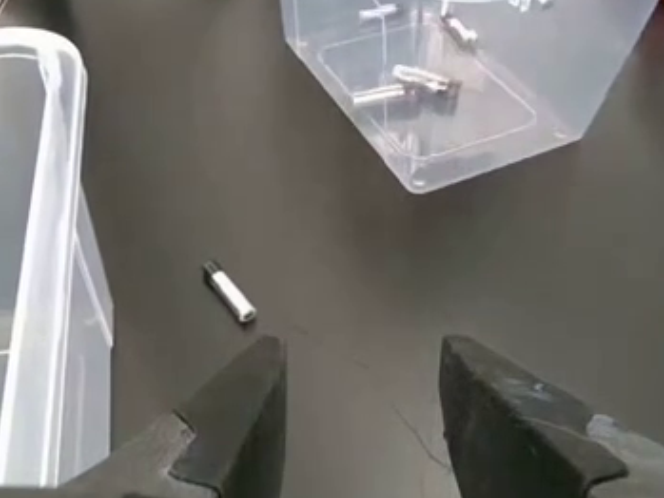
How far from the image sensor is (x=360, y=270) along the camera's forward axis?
1.192 feet

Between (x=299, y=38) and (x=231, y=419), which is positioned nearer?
(x=231, y=419)

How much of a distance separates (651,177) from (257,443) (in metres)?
0.420

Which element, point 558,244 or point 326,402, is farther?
point 558,244

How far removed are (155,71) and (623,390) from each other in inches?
16.09

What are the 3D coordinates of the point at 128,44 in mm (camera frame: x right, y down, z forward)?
(-177, -178, 527)

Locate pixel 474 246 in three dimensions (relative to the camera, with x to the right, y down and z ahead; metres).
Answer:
(0.086, -0.002, 0.379)

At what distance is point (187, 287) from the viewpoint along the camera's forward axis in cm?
35.2

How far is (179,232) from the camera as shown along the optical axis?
1.248 feet

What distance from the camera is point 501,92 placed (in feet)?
1.200

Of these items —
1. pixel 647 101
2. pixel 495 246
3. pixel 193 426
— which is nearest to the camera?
pixel 193 426

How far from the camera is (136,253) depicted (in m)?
0.368

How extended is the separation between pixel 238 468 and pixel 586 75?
1.270ft

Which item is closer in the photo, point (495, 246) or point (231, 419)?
point (231, 419)

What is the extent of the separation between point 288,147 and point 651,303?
0.817 ft

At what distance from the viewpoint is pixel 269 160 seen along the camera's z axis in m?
0.428

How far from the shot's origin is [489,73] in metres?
0.348

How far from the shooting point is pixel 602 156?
438 millimetres

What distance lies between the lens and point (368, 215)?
0.393 metres

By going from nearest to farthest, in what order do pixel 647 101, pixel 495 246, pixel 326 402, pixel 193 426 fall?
pixel 193 426 → pixel 326 402 → pixel 495 246 → pixel 647 101

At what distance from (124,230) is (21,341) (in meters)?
0.232

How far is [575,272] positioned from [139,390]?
0.254 metres

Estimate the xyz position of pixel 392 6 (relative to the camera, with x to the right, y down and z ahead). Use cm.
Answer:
(3.2, -13.0, 33.4)
